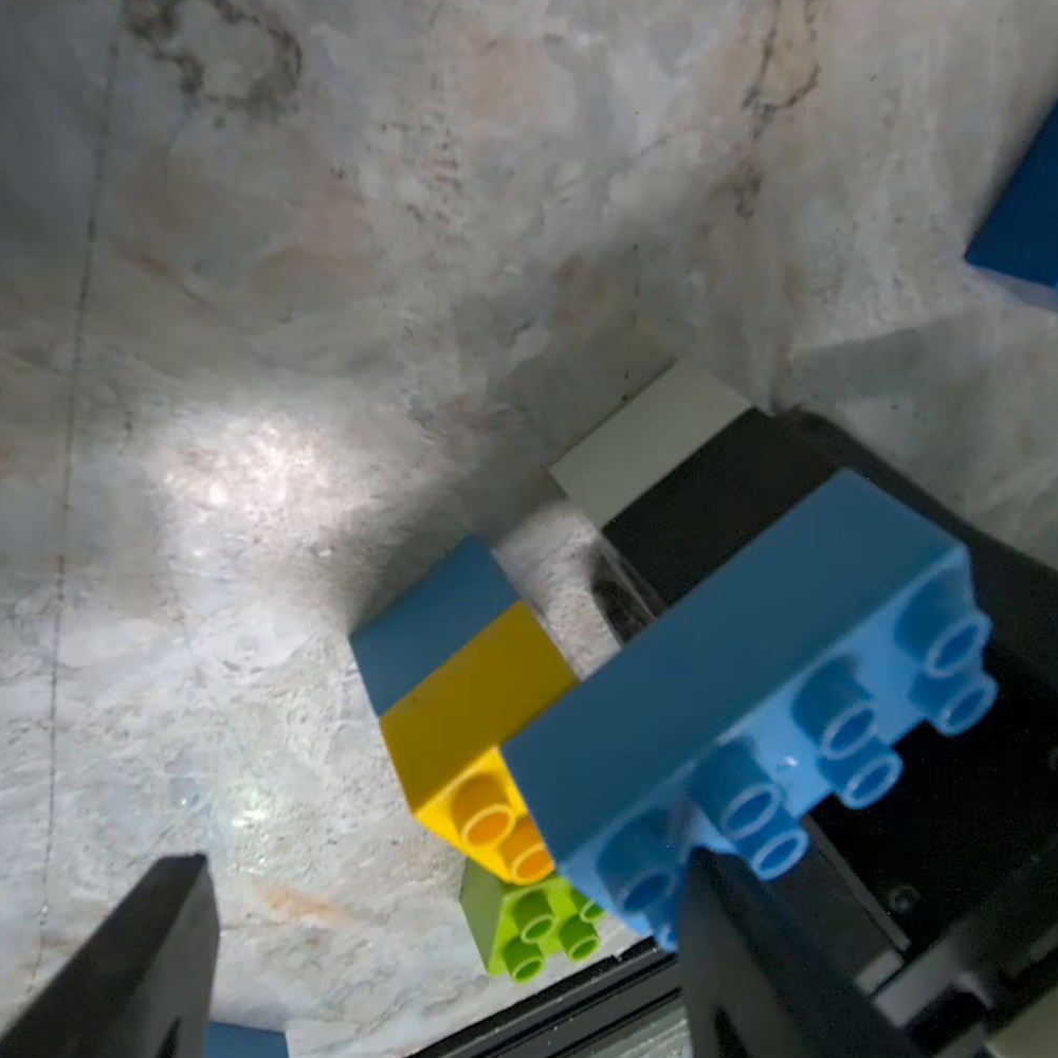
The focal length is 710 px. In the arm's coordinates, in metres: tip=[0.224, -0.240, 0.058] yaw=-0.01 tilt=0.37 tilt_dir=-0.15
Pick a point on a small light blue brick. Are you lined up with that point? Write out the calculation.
Small light blue brick: at (466, 591)
Spot straight below the gripper: (396, 760)
Gap right in the image ~ 0.020 m
Gap up in the image ~ 0.012 m
Image right, in the arm's axes = (cos(yaw), sin(yaw)) = (cos(-0.01), sin(-0.01)) = (1.000, -0.010)
Image up, in the arm's axes = (-sin(yaw), cos(yaw)) = (0.010, 1.000)
Move = gap right * image right + gap up * image up = 0.020 * (1.000, -0.010) + 0.012 * (0.010, 1.000) = (0.020, 0.012) m
New position = tip + move = (0.224, -0.240) + (0.020, 0.012) = (0.244, -0.228) m
Length of the move = sqrt(0.020**2 + 0.012**2) = 0.023 m
Lined up (within 0.02 m)? 0.023 >= 0.02, so no
